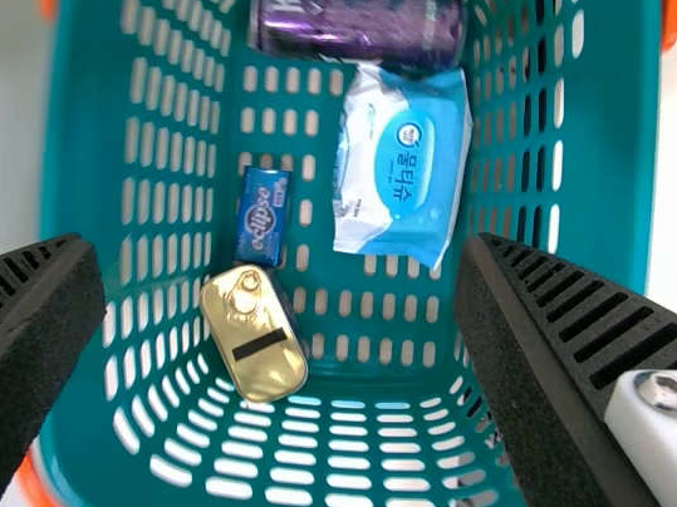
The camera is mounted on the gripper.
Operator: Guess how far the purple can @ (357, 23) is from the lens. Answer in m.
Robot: It's 0.356 m away.
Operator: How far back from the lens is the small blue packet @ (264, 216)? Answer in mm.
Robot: Close to 385 mm.
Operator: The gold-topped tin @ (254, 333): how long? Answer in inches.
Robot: It comes to about 4.0 in.
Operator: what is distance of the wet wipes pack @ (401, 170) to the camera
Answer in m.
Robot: It's roughly 0.367 m from the lens.
